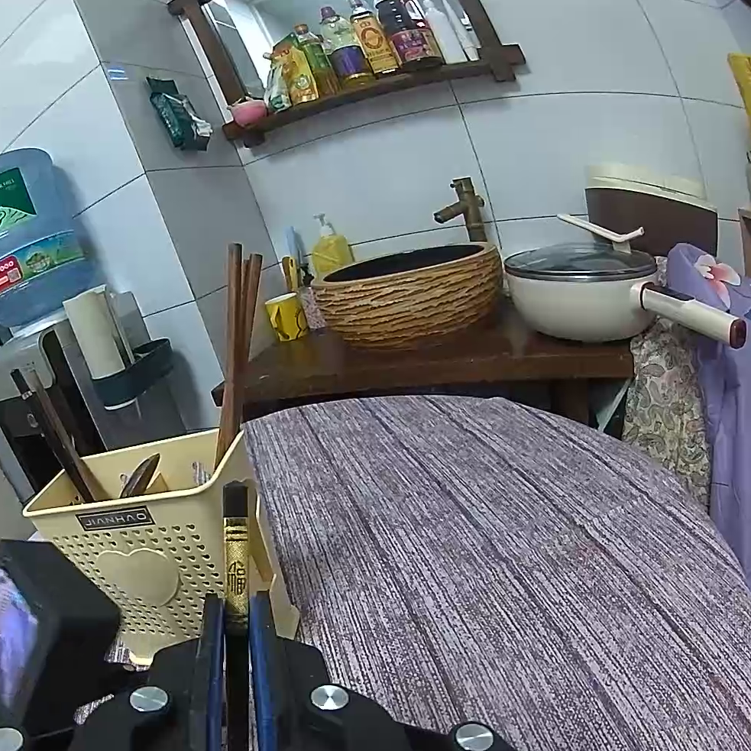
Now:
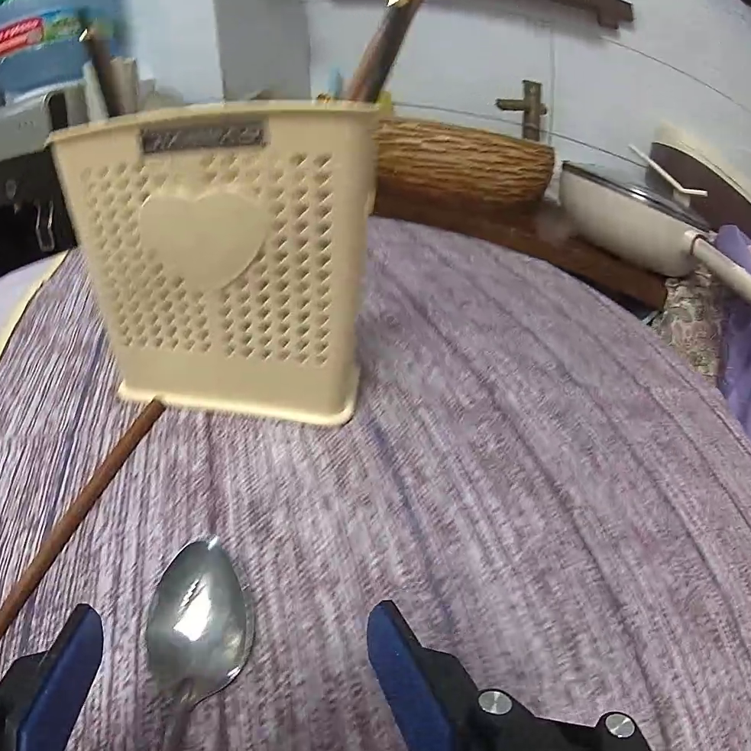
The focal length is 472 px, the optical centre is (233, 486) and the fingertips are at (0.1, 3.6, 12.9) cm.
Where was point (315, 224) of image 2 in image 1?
[203, 563]
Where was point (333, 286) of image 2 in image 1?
[230, 593]
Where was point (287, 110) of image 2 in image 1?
[155, 499]
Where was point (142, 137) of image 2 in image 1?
[80, 519]
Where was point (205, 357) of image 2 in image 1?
[173, 637]
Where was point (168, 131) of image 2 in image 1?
[94, 515]
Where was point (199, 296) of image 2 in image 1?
[153, 607]
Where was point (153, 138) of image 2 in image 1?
[86, 519]
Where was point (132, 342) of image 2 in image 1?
[126, 631]
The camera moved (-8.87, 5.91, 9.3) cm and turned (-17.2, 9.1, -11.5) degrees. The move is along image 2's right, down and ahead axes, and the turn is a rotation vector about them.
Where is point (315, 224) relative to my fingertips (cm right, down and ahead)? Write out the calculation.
In image 1: (203, 563)
Lens distortion: noticeable, but triangulation still works here
Without the rotation = (203, 563) rotated by (17.2, -9.1, 11.5) degrees = (126, 406)
Parallax in x = 126 − 315 = -189 px
Pixels from centre = 126 − 233 = -107 px
Depth = (focal length × move right − pixels from centre × move ahead) ÷ parallax = (472 × (-8.87) − (-107) × 9.3) ÷ (-189) = (-4186.64 − (-995.1)) ÷ (-189) = -3191.54 ÷ (-189) = 16.9 cm
Right of the camera ≈ 3.3 cm
Down from the camera ≈ -10.7 cm
Offset = (right, down, depth) − fingertips = (3.3, -10.7, 16.9) − (0.1, 3.6, 12.9) = (3.2, -14.3, 4.0) cm
Between the fingers? no
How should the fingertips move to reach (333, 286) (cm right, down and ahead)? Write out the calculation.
In image 1: (230, 593)
Lens distortion: noticeable, but triangulation still works here
Without the rotation = (230, 593) rotated by (17.2, -9.1, 11.5) degrees = (148, 440)
Parallax in x = 148 − 333 = -185 px
Pixels from centre = 148 − 233 = -85 px
Depth = (focal length × move right − pixels from centre × move ahead) ÷ parallax = (472 × (-8.87) − (-85) × 9.3) ÷ (-185) = (-4186.64 − (-790.5)) ÷ (-185) = -3396.14 ÷ (-185) = 18.4 cm
Right of the camera ≈ 4.2 cm
Down from the camera ≈ -8.5 cm
Offset = (right, down, depth) − fingertips = (4.2, -8.5, 18.4) − (0.1, 3.6, 12.9) = (4.1, -12.1, 5.5) cm
Between the fingers? no
